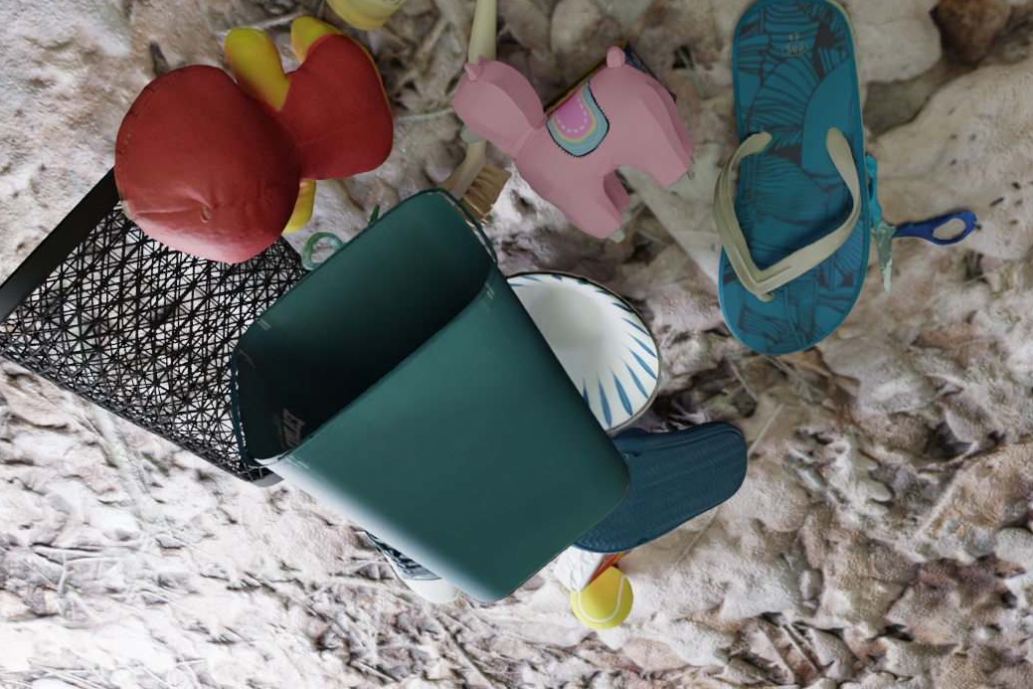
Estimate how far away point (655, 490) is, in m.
0.781
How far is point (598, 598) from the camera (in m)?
0.913
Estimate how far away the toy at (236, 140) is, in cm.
63.1
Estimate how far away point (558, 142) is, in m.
0.589
